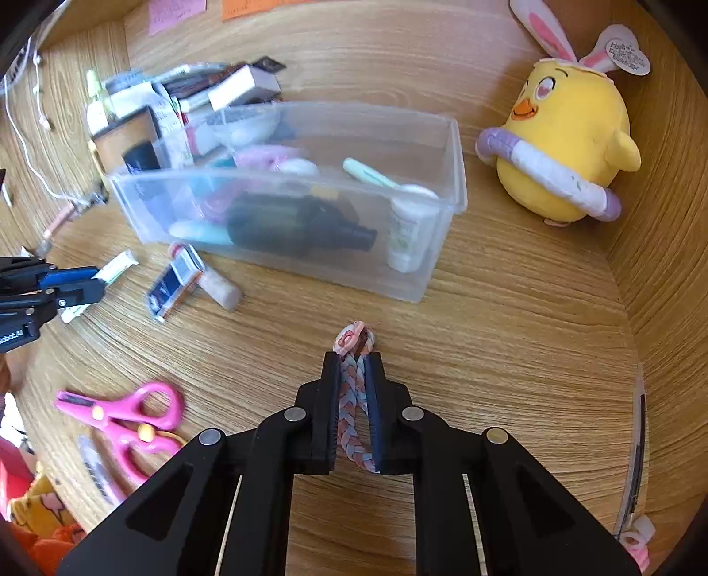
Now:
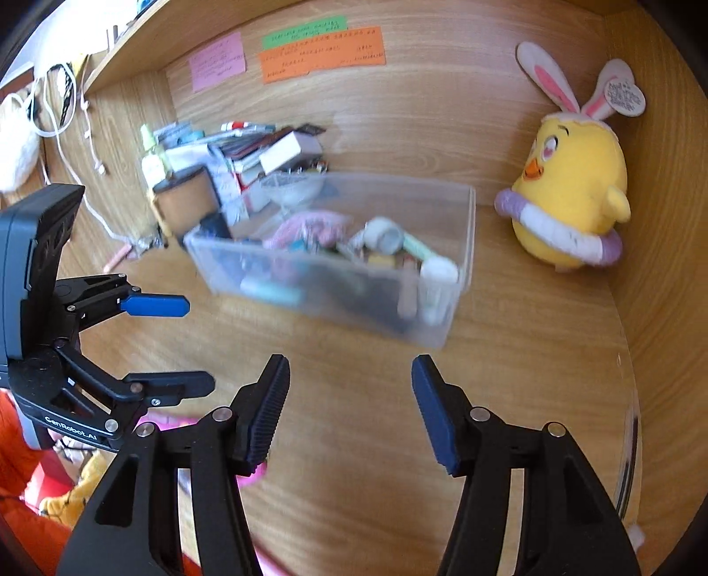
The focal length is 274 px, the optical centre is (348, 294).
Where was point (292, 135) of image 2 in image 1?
[247, 69]
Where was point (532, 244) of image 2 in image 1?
[521, 190]
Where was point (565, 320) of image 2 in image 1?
[561, 277]
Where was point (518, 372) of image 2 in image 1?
[515, 334]
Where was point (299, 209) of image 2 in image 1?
[247, 147]
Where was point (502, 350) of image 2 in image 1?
[494, 306]
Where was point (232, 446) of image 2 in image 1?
on the gripper
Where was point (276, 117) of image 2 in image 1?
[233, 56]
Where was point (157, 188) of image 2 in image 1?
[95, 134]
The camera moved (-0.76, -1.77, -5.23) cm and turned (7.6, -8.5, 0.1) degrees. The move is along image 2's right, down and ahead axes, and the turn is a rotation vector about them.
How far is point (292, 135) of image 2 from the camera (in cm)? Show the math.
Match in image 1: (247, 69)
Lens distortion: too large to triangulate
Depth by eye ≈ 33.6 cm
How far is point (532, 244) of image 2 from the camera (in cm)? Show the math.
Match in image 1: (521, 190)
Lens distortion: too large to triangulate
Depth by eye ≈ 23.6 cm
